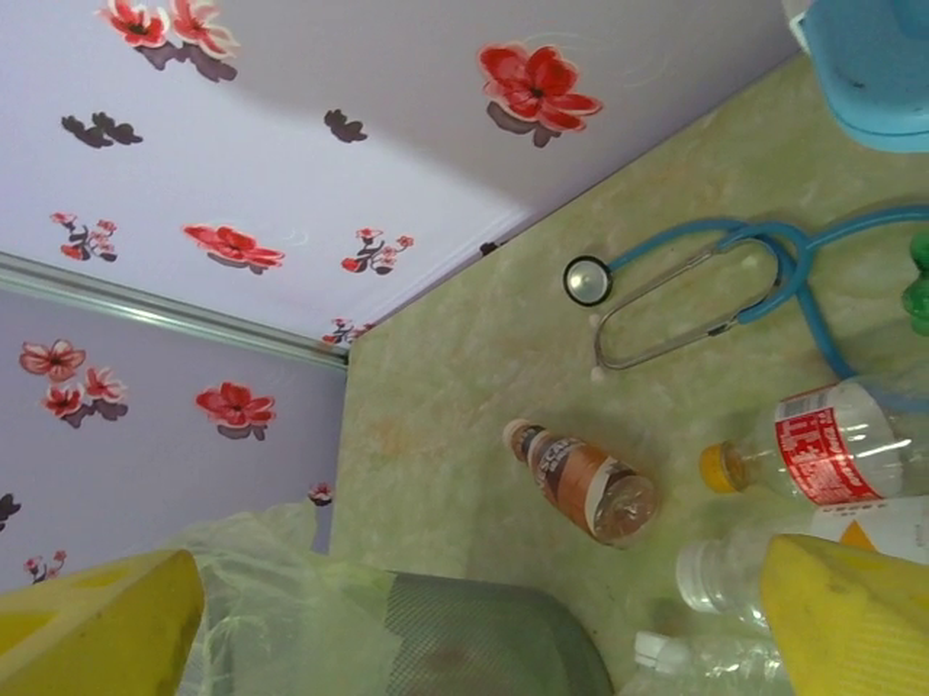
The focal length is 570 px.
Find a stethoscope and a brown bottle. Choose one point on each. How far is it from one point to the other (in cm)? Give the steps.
Stethoscope: pixel (796, 237), depth ≈ 36.4 cm
Brown bottle: pixel (588, 487), depth ≈ 38.4 cm
Gap across the image ≈ 21.2 cm
Depth gap = 38.4 - 36.4 = 2.0 cm
Total distance = √(gap across the image² + depth gap²) = √(21.2² + 2.0²) = 21.3 cm
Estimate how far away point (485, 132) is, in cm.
51.9
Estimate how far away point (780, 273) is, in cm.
37.6
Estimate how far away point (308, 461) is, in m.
0.91
